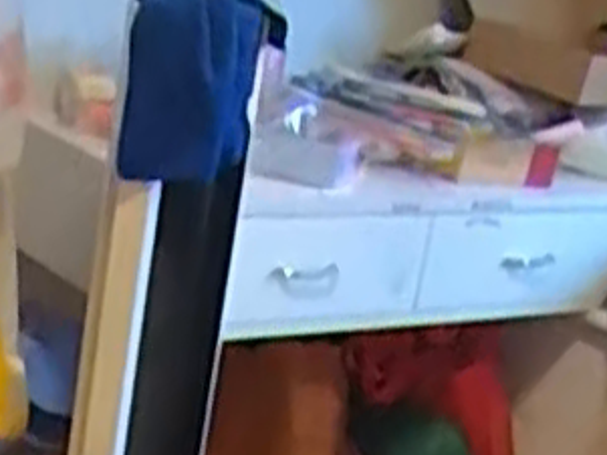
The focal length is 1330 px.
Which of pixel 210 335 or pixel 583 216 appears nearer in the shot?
pixel 210 335

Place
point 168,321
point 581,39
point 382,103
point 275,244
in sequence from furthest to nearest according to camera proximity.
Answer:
point 581,39
point 382,103
point 275,244
point 168,321

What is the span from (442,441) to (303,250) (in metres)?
0.625

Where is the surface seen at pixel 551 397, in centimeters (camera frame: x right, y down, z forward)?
(40.4, 28.0, 221.0)

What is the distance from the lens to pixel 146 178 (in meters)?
1.392

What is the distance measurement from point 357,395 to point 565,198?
46.0cm

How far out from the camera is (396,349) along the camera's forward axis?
2131 millimetres

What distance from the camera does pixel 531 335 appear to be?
7.049 feet

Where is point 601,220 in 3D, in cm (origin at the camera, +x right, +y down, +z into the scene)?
(43.6, -0.9, 199.9)

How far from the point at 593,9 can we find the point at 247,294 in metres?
1.137

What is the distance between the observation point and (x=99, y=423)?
150.7cm

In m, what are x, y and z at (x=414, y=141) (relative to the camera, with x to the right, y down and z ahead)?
(0.164, -0.127, 2.009)

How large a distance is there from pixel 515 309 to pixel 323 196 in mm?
409

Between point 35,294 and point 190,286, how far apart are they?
43.3cm

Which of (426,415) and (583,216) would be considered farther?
(426,415)

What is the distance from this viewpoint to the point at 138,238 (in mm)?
1415

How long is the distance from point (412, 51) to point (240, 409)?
70.8 centimetres

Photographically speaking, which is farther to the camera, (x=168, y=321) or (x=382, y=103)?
(x=382, y=103)

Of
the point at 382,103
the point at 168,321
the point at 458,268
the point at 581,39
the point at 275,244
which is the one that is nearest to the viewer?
the point at 168,321

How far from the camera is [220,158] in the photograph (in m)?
1.431

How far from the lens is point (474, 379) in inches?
86.50

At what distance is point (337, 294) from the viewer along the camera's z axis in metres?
1.813

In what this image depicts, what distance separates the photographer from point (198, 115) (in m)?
1.380
